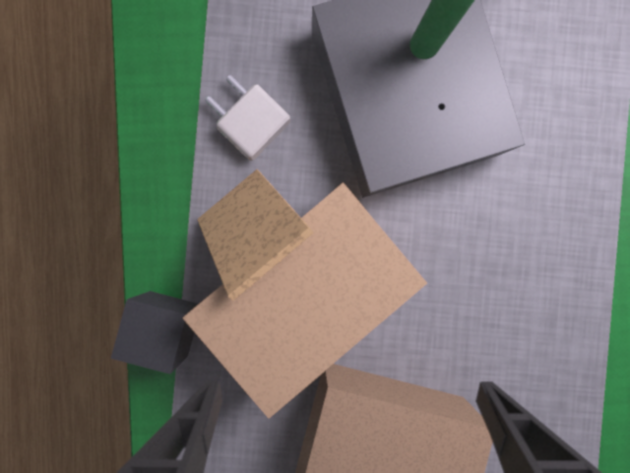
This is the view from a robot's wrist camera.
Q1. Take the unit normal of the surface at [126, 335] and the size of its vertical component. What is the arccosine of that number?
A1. 0°

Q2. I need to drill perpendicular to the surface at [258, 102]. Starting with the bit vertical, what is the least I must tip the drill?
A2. 0°

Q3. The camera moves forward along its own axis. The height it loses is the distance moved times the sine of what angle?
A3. 89°

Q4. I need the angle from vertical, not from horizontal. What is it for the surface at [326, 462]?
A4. 90°

